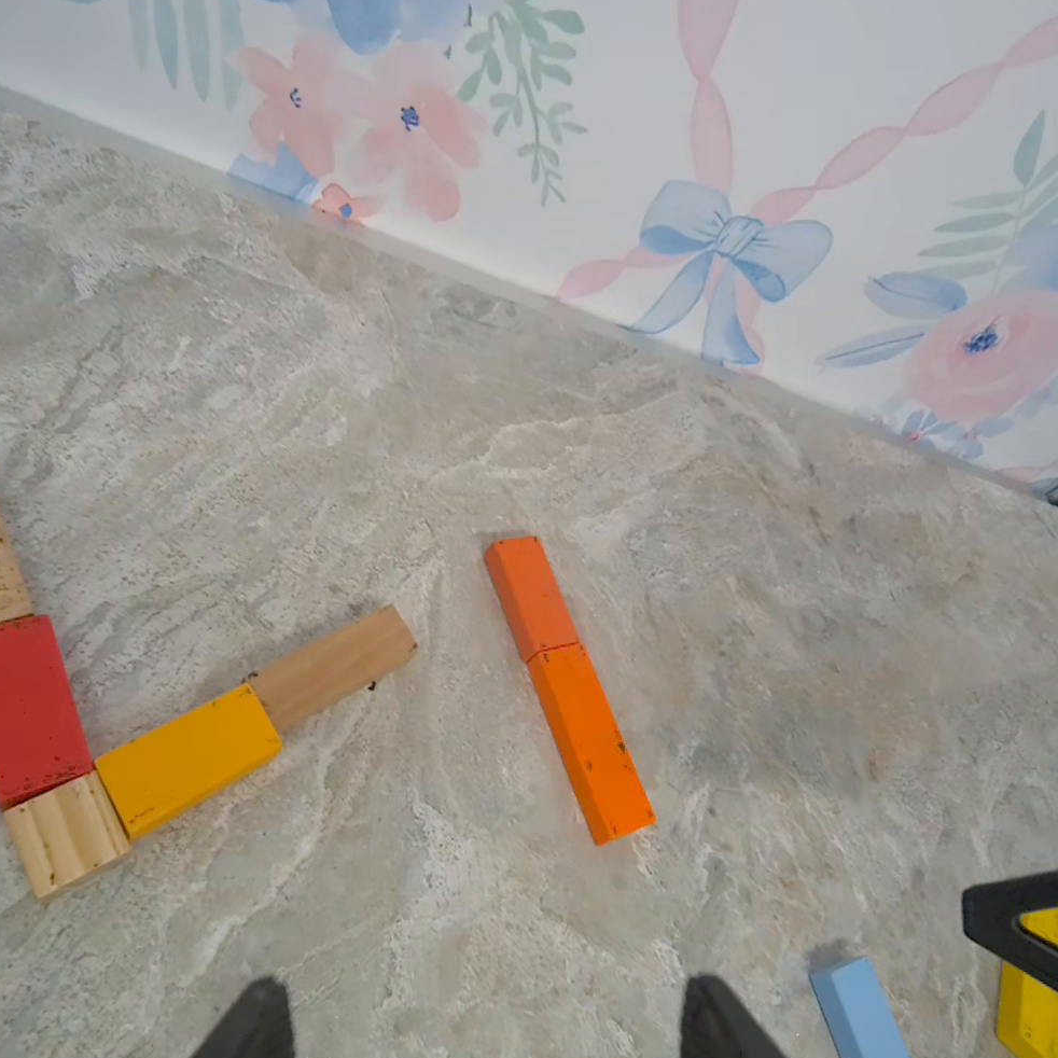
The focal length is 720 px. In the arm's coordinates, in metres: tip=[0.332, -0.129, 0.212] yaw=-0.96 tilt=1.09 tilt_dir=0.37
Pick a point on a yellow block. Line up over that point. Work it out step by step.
Yellow block: pixel (191, 760)
Where the gripper would land: (254, 1056)
Error right in the image ≈ -0.040 m
Error up in the image ≈ 0.087 m
Image right, in the arm's axes = (cos(yaw), sin(yaw)) = (cos(-0.96), sin(-0.96)) = (0.574, -0.819)
Image up, in the arm's axes = (-sin(yaw), cos(yaw)) = (0.819, 0.574)
Move = error right * image right + error up * image up = -0.040 * (0.574, -0.819) + 0.087 * (0.819, 0.574) = (0.048, 0.083) m
New position = tip + move = (0.332, -0.129) + (0.048, 0.083) = (0.380, -0.046) m
Distance to move = sqrt(0.048^2 + 0.083^2) = 0.096 m
Lined up before the move (within 0.02 m)? 0.096 >= 0.02, so no
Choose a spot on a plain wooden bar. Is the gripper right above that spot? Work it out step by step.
Plain wooden bar: pixel (336, 665)
Where the gripper would land: (254, 1056)
Error right in the image ≈ 0.009 m
Error up in the image ≈ 0.134 m
Image right, in the arm's axes = (cos(yaw), sin(yaw)) = (cos(-0.96), sin(-0.96)) = (0.574, -0.819)
Image up, in the arm's axes = (-sin(yaw), cos(yaw)) = (0.819, 0.574)
Move = error right * image right + error up * image up = 0.009 * (0.574, -0.819) + 0.134 * (0.819, 0.574) = (0.115, 0.070) m
New position = tip + move = (0.332, -0.129) + (0.115, 0.070) = (0.447, -0.059) m
Distance to move = sqrt(0.115^2 + 0.070^2) = 0.135 m
Lined up (within 0.02 m)? 0.135 >= 0.02, so no
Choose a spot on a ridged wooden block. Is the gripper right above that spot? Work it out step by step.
Ridged wooden block: pixel (64, 850)
Where the gripper would land: (254, 1056)
Error right in the image ≈ -0.073 m
Error up in the image ≈ 0.053 m
Image right, in the arm's axes = (cos(yaw), sin(yaw)) = (cos(-0.96), sin(-0.96)) = (0.574, -0.819)
Image up, in the arm's axes = (-sin(yaw), cos(yaw)) = (0.819, 0.574)
Move = error right * image right + error up * image up = -0.073 * (0.574, -0.819) + 0.053 * (0.819, 0.574) = (0.002, 0.090) m
New position = tip + move = (0.332, -0.129) + (0.002, 0.090) = (0.334, -0.039) m
Distance to move = sqrt(0.002^2 + 0.090^2) = 0.090 m
Lined up (within 0.02 m)? 0.090 >= 0.02, so no
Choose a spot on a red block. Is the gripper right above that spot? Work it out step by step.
Red block: pixel (23, 710)
Where the gripper would land: (254, 1056)
Error right in the image ≈ -0.097 m
Error up in the image ≈ 0.095 m
Image right, in the arm's axes = (cos(yaw), sin(yaw)) = (cos(-0.96), sin(-0.96)) = (0.574, -0.819)
Image up, in the arm's axes = (-sin(yaw), cos(yaw)) = (0.819, 0.574)
Move = error right * image right + error up * image up = -0.097 * (0.574, -0.819) + 0.095 * (0.819, 0.574) = (0.022, 0.134) m
New position = tip + move = (0.332, -0.129) + (0.022, 0.134) = (0.354, 0.005) m
Distance to move = sqrt(0.022^2 + 0.134^2) = 0.136 m
Lined up (within 0.02 m)? 0.136 >= 0.02, so no
